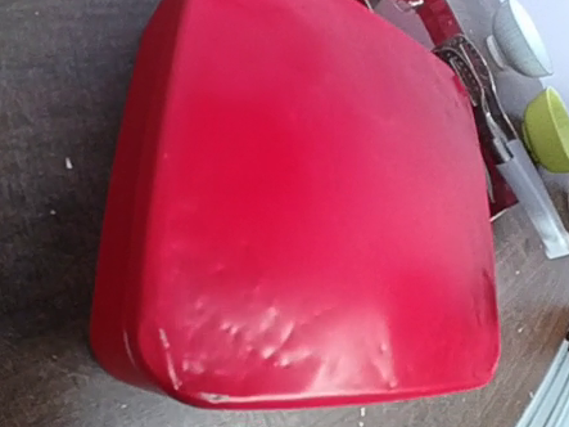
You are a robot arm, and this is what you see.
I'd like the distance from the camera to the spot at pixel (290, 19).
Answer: The camera sees the spot at pixel (290, 19) at a depth of 6.2 in.
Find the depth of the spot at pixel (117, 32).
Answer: The range from the camera to the spot at pixel (117, 32) is 7.4 in.
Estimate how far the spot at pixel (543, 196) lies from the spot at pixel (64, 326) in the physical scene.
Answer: The spot at pixel (64, 326) and the spot at pixel (543, 196) sit about 15.4 in from each other.
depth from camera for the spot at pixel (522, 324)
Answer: The camera is separated from the spot at pixel (522, 324) by 14.1 in.
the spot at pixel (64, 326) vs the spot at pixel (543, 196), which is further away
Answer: Measured from the camera, the farther of the spot at pixel (64, 326) and the spot at pixel (543, 196) is the spot at pixel (543, 196).
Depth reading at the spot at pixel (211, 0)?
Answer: The spot at pixel (211, 0) appears at a camera distance of 5.5 in.
